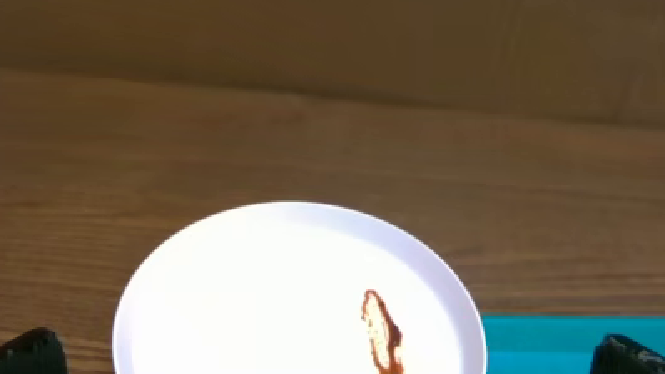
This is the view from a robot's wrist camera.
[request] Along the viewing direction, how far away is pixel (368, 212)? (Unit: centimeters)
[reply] around 43.7 cm
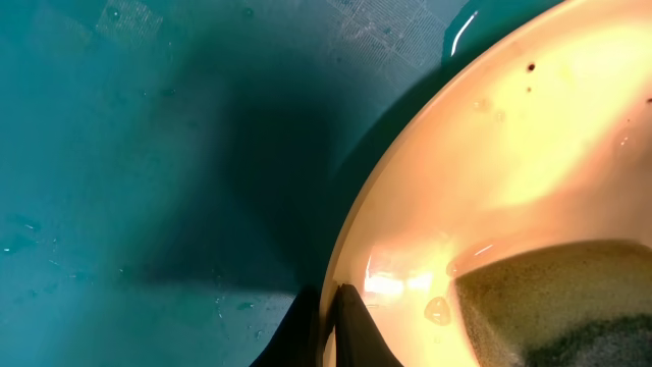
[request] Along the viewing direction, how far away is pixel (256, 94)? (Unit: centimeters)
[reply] around 8.6 cm
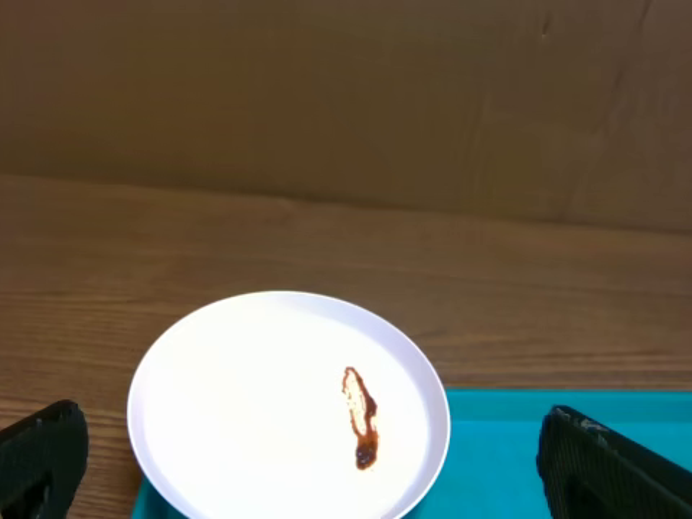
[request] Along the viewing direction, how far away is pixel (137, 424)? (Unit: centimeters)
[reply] around 24.8 cm
